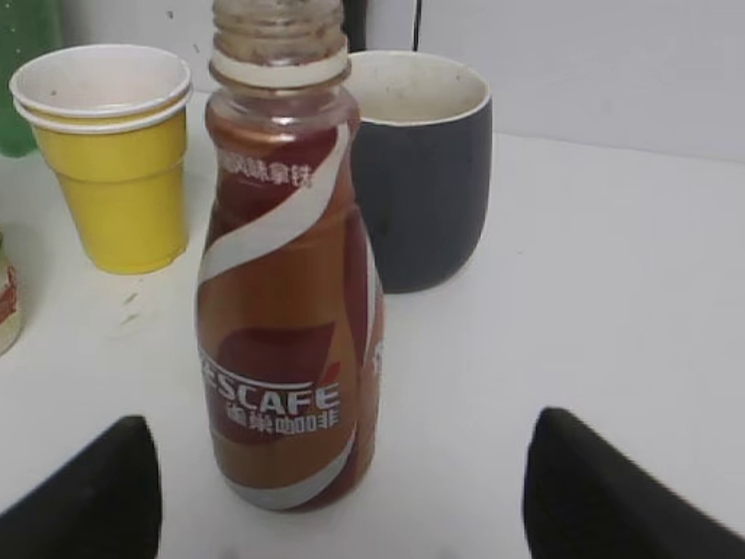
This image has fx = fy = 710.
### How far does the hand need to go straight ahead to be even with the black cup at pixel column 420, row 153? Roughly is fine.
17 cm from the fingertips.

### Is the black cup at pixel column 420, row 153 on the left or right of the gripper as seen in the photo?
Confirmed: right.

